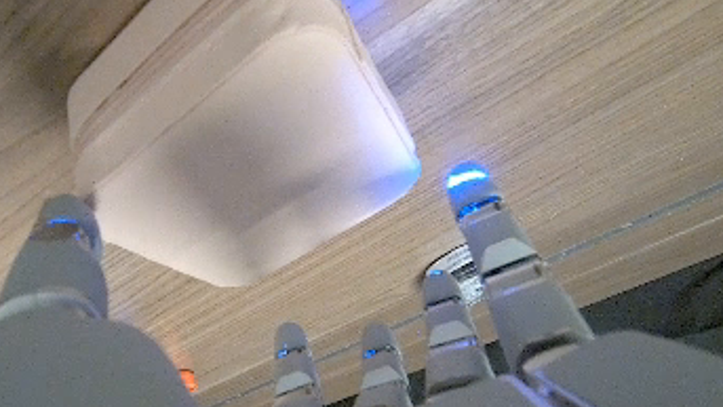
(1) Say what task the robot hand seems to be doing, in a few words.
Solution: Reaching for an object
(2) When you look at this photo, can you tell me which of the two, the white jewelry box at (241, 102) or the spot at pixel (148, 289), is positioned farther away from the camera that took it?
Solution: the spot at pixel (148, 289)
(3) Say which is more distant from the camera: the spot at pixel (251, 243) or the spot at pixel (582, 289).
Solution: the spot at pixel (582, 289)
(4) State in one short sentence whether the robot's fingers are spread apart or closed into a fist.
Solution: The fingers are spread apart.
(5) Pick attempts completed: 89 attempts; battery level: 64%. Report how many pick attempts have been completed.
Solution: 89 attempts
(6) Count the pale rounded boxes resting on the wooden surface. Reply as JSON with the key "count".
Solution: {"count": 1}
